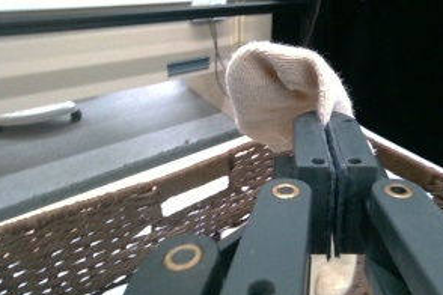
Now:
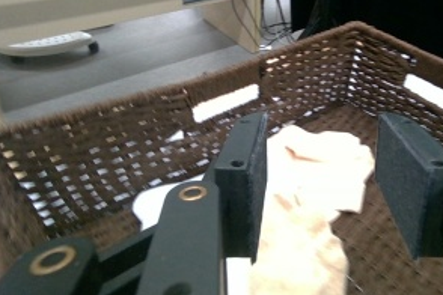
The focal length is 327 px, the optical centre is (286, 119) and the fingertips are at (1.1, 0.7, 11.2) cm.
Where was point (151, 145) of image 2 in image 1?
[117, 242]
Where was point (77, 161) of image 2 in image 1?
[37, 266]
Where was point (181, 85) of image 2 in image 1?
[150, 182]
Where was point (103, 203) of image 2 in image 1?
out of view
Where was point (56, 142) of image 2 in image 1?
[17, 248]
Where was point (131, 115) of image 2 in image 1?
[99, 215]
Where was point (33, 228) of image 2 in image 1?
out of view
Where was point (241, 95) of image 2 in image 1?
[211, 187]
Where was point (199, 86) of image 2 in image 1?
[169, 183]
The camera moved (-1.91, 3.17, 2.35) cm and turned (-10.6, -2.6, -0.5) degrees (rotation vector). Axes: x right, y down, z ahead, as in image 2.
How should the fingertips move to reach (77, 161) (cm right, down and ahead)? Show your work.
Same point in image 1: (37, 266)
Lens distortion: small
With the camera's turn undone = (37, 266) rotated by (10.6, 2.6, 0.5) degrees = (73, 193)
Parallax in y = 193 − 161 = 32 px
Pixels from centre = 193 − 119 = 74 px
Depth = (focal length × move down − pixels from centre × move ahead) / parallax = (327 × 3.17 − 74 × 2.35) / 32 = (1036.59 − 173.9) / 32 = 862.69 / 32 = 27.0 cm
Right of the camera ≈ -17.4 cm
Down from the camera ≈ 3.5 cm
From the fingertips = (right, down, depth) − fingertips = (-17.4, 3.5, 27.0) − (1.1, 0.7, 11.2) = (-18.5, 2.8, 15.8) cm
Would the fingertips close on that exact spot? no
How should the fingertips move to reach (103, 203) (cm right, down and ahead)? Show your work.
Same point in image 1: out of view, so can't triangulate
Estimated depth ≈ 30.0 cm
Right of the camera ≈ -17.0 cm
Down from the camera ≈ 7.8 cm
From the fingertips = (right, down, depth) − fingertips = (-17.0, 7.8, 30.0) − (1.1, 0.7, 11.2) = (-18.1, 7.1, 18.8) cm
Would the fingertips close on that exact spot? no
